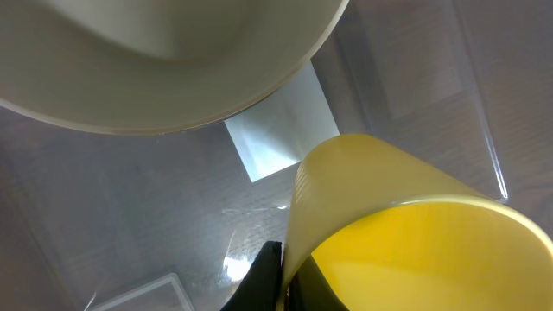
Operator: How far away from the viewer does the white label at pixel (281, 130) sit? Round it. Tell me briefly.
Robot: Roughly 0.20 metres.
Operator: How far away from the viewer does the bowl at pixel (155, 60) sit? Round it. Tell me briefly.
Robot: Roughly 0.17 metres.
Operator: How far away from the viewer does pixel (219, 224) sit? Round it. Tell me briefly.
Robot: Roughly 0.20 metres.
Operator: How far away from the viewer does pixel (453, 257) sit? Round it. Tell me briefly.
Robot: Roughly 0.11 metres.
Operator: How far away from the viewer does pixel (10, 271) sit? Round it. Tell me briefly.
Robot: Roughly 0.19 metres.
